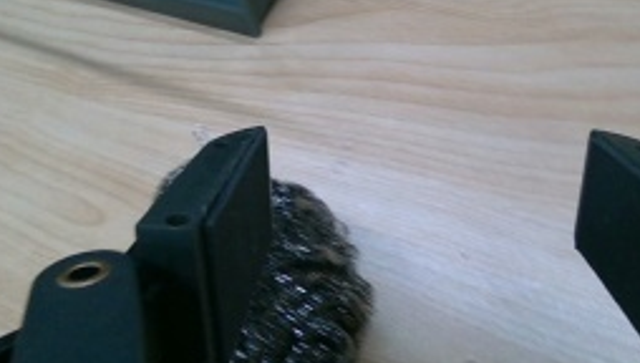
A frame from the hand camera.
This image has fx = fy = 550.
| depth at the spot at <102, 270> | 7.2 cm |
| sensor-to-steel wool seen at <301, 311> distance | 12.3 cm |
